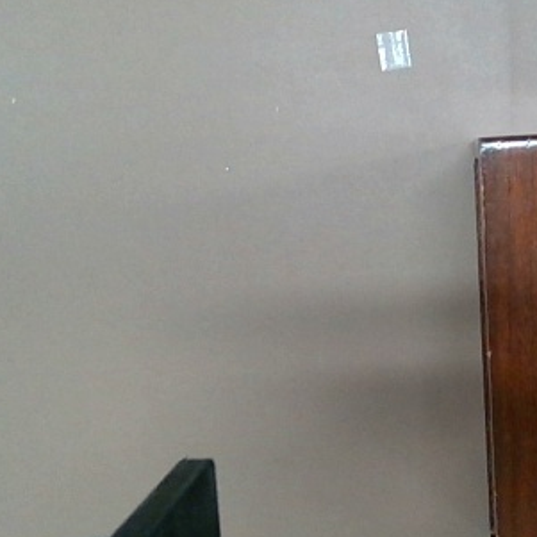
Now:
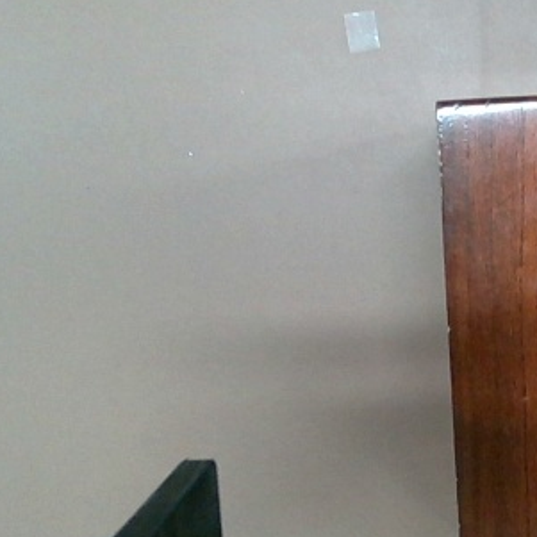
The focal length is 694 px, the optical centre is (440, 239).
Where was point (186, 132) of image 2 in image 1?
[222, 148]
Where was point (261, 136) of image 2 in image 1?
[295, 151]
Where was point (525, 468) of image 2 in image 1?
out of view
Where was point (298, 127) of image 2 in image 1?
[332, 143]
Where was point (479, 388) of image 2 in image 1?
[517, 409]
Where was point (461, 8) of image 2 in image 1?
[491, 27]
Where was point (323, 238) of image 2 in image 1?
[356, 250]
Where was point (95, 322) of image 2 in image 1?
[135, 330]
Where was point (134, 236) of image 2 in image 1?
[172, 248]
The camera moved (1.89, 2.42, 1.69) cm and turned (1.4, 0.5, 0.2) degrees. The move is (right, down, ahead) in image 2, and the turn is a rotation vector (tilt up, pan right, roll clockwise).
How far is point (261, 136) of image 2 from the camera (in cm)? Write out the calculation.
In image 1: (295, 151)
Lens distortion: small
Without the rotation = (295, 151) rotated by (-1.4, -0.5, -0.2) degrees = (289, 169)
Shift in y = 169 − 136 = 33 px
Pixels from centre = 169 − 239 = -70 px
Depth = (focal length × move down − pixels from centre × move ahead) ÷ shift = (694 × 2.42 − (-70) × 1.69) ÷ 33 = (1679.48 − (-118.3)) ÷ 33 = 1797.78 ÷ 33 = 54.5 cm
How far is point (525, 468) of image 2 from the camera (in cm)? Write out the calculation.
In image 1: out of view, so can't triangulate
Depth ≈ 35.4 cm
